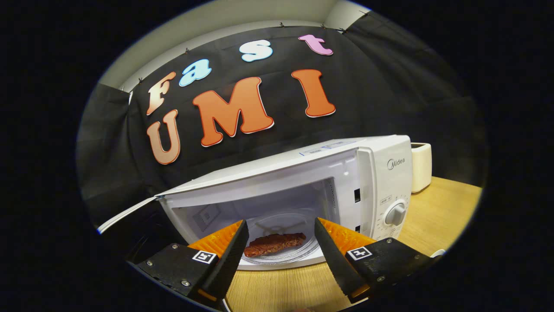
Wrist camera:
How far is pixel [318, 224] from where the picture was taken?

128 mm

How far is the white microwave oven near [381, 173] from where the picture was taken?

122 mm

How far is pixel [169, 108] from where the picture was taken?

536 mm

How far is pixel [265, 60] from where the picture was taken?

541 mm

How far is pixel [185, 72] from where the picture was taken?

533 mm

How far is pixel [256, 221] from where the picture was taken?

365 mm

